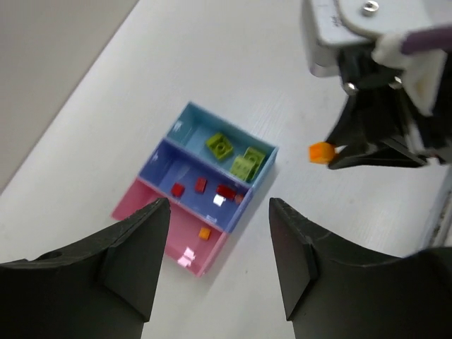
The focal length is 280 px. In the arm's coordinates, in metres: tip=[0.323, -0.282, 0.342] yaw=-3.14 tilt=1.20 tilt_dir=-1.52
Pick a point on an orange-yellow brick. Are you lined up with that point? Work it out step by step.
Orange-yellow brick: at (322, 152)
Going straight down, the gripper lands at: (249, 241)
Offset right in the picture ≈ 0.080 m
Offset up in the picture ≈ 0.065 m
Picture right, in the arm's axes = (cos(yaw), sin(yaw)) = (cos(-3.14), sin(-3.14)) = (-1.000, -0.002)
Picture up, in the arm's axes = (-sin(yaw), cos(yaw)) = (0.002, -1.000)
Move = offset right × picture right + offset up × picture up = 0.080 × (-1.000, -0.002) + 0.065 × (0.002, -1.000) = (-0.080, -0.065) m
New position = tip + move = (0.323, -0.282) + (-0.080, -0.065) = (0.243, -0.347) m
Distance to move = √((-0.080)² + (-0.065)²) = 0.103 m
Lined up (within 0.02 m)? 0.103 ≥ 0.02, so no
